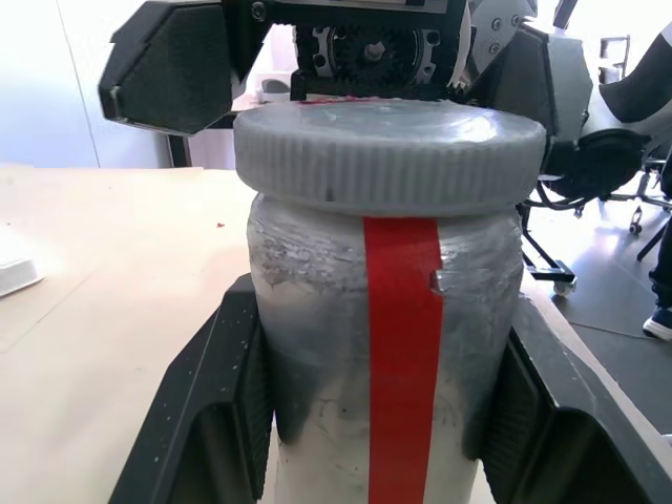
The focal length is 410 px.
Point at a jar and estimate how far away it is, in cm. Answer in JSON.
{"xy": [389, 347], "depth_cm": 5.8}
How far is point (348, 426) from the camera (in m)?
0.065
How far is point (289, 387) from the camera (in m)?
0.069
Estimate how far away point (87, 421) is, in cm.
22.3
